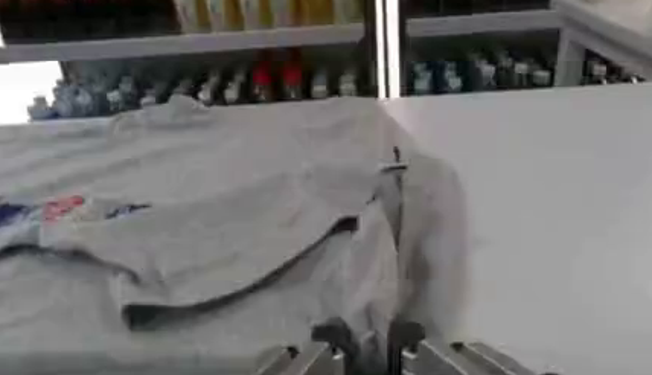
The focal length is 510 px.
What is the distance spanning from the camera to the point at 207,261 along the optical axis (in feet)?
0.92

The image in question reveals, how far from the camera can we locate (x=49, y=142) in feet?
1.55

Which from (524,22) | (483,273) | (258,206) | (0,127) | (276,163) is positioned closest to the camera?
(483,273)

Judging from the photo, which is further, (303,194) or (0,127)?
(0,127)

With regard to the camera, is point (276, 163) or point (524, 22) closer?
point (276, 163)

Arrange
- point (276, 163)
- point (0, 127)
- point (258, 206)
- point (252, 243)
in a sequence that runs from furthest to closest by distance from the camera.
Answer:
point (0, 127) → point (276, 163) → point (258, 206) → point (252, 243)

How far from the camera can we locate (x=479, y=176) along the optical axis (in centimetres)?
34.9

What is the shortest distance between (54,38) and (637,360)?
1355 mm

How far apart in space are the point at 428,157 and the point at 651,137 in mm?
178

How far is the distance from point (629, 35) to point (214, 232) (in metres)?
0.69

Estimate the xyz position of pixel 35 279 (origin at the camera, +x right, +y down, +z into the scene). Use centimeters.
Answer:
(-16.0, 5.1, 28.3)

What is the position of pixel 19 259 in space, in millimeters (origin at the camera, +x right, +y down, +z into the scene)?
(-180, 43, 303)

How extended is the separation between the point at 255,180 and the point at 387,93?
87.4 cm

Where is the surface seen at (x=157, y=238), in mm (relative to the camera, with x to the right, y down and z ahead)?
(-99, 30, 302)

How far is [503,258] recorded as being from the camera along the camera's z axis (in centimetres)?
26.6

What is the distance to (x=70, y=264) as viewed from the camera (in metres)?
0.29

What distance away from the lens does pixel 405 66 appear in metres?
1.16

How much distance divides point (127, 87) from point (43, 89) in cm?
89.0

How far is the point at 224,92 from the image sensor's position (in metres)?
1.34

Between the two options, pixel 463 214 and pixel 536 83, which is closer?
pixel 463 214

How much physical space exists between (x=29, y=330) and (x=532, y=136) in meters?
0.36

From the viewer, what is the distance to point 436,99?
0.49 m

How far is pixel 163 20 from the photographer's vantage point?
1.24 m
